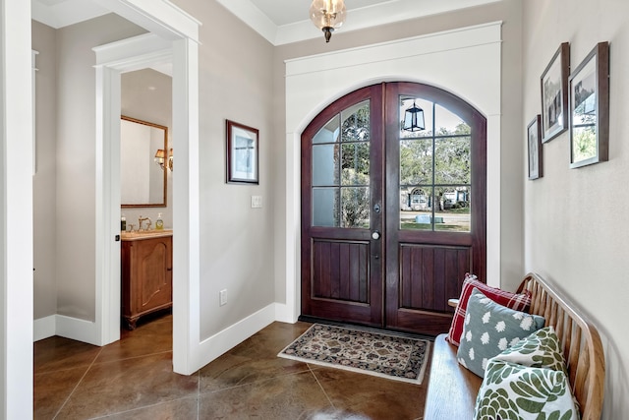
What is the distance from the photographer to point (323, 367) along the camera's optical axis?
2.56 metres

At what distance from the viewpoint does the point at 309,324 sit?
3.44 meters

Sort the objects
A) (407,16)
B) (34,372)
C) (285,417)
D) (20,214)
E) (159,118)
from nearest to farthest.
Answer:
(20,214), (285,417), (34,372), (407,16), (159,118)

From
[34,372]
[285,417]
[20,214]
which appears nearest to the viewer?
[20,214]

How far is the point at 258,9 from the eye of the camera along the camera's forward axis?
122 inches

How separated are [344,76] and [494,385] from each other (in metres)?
2.75

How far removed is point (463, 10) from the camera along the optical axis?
9.30 ft

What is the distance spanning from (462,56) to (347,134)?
3.67ft

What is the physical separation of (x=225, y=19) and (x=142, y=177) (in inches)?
84.7

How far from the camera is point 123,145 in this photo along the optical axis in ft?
12.8

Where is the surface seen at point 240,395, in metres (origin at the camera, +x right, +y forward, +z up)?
(-0.45, 2.21, -1.13)

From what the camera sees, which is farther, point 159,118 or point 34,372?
point 159,118

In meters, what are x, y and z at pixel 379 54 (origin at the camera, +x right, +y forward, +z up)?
(0.56, 3.10, 1.33)

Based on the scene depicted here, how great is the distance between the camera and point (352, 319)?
11.1 ft

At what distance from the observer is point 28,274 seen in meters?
1.60

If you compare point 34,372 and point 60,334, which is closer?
point 34,372

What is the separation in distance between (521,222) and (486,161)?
53cm

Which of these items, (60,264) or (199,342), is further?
(60,264)

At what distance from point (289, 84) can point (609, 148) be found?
2821 mm

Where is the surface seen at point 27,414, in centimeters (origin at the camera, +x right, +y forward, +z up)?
(-127, 159, -90)

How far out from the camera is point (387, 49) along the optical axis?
307cm

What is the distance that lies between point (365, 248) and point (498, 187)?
1206 millimetres

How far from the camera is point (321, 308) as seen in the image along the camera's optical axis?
3484 mm
